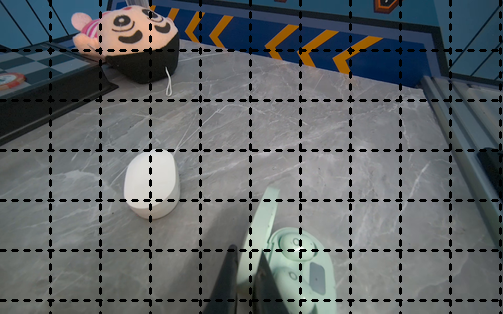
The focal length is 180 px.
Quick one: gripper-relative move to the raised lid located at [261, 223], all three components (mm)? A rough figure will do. right: 9 mm, up: 22 mm, back: 0 mm
